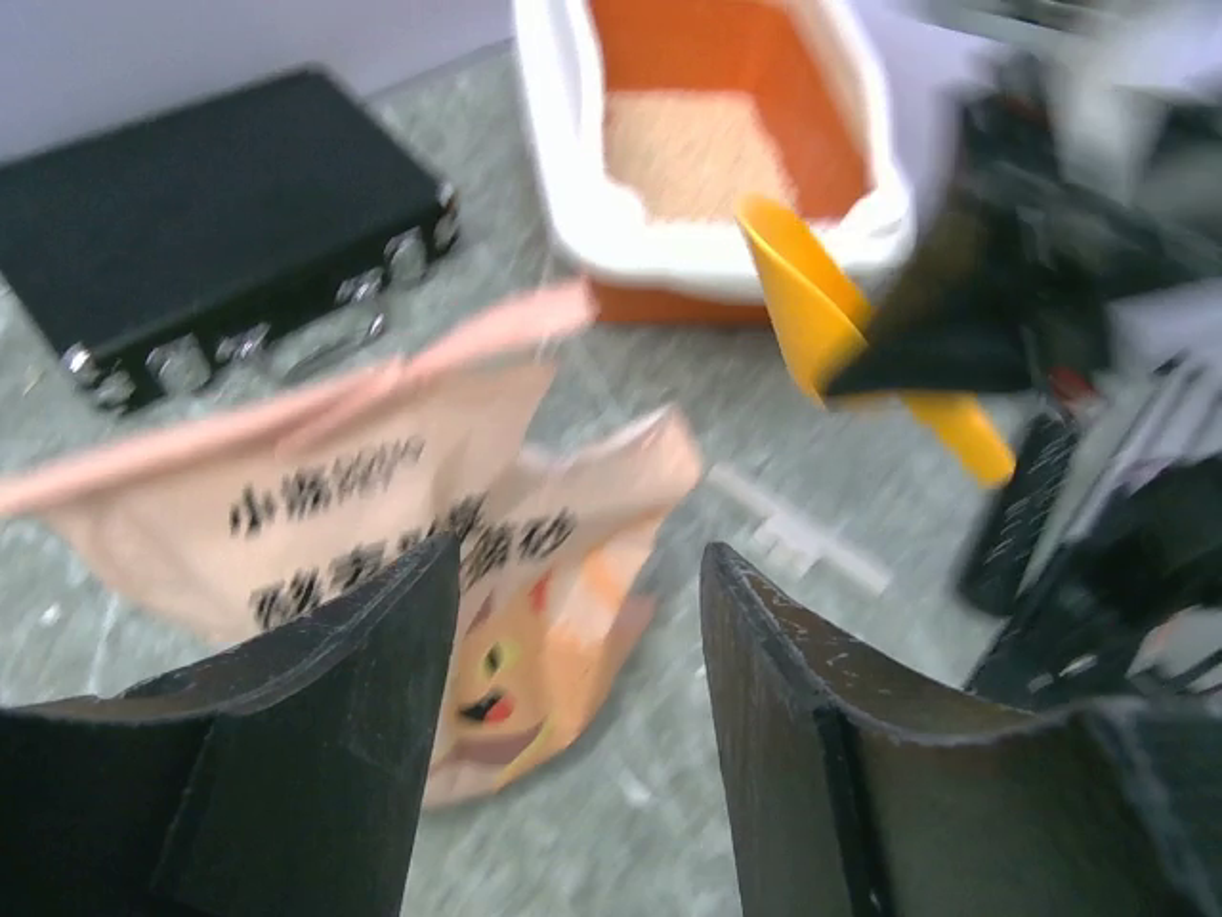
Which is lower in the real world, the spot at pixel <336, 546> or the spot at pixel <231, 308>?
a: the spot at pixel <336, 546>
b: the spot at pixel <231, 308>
b
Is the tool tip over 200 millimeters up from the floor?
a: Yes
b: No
a
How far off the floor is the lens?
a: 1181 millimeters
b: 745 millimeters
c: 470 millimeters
c
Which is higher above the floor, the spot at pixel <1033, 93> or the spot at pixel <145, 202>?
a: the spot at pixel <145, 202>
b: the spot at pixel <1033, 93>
b
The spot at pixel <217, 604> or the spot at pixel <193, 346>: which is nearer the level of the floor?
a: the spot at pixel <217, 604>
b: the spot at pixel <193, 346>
b
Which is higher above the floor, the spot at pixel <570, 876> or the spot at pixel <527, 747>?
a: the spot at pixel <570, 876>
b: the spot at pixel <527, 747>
b
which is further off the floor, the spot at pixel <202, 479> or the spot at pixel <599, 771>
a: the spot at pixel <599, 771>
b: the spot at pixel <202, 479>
b
